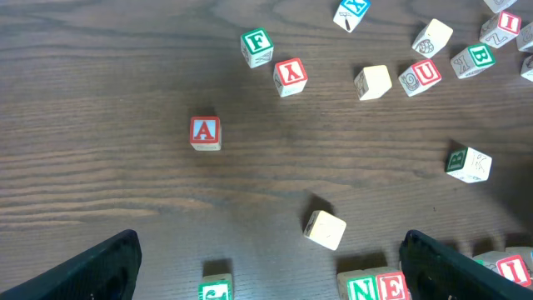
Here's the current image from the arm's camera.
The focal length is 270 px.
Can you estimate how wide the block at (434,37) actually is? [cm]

3.4 cm

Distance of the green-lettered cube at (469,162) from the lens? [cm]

30.3 cm

